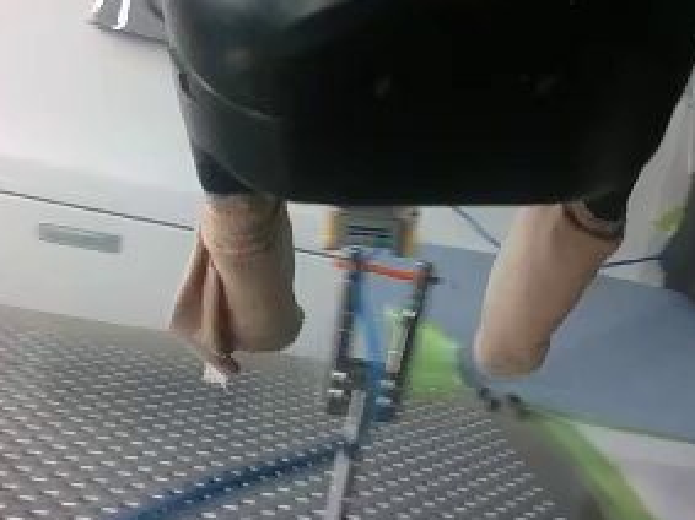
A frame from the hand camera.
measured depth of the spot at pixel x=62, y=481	0.398 m
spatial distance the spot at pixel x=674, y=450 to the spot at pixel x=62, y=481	0.530 m
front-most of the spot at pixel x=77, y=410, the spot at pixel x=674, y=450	The spot at pixel x=77, y=410
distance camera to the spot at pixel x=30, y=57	1.272 m
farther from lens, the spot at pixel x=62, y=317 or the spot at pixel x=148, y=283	The spot at pixel x=148, y=283
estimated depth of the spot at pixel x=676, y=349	1.018 m
